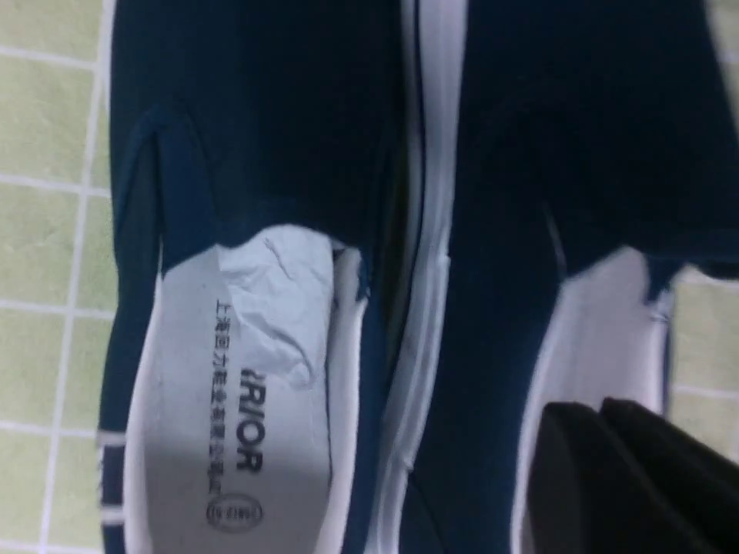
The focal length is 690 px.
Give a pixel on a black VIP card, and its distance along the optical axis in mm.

I can't find the black VIP card in this picture.

